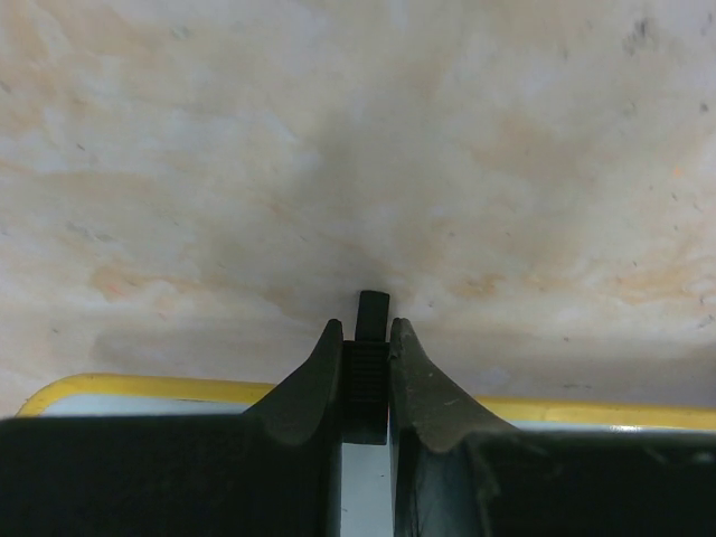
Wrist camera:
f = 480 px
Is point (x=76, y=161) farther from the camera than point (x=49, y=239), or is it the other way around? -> point (x=49, y=239)
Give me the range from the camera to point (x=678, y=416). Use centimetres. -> 14.6
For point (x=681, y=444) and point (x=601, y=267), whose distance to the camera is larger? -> point (x=601, y=267)
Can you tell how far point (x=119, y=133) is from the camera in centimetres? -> 11.1
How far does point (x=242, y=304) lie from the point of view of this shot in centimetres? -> 15.8
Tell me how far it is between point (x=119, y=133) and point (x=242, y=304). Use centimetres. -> 6.6
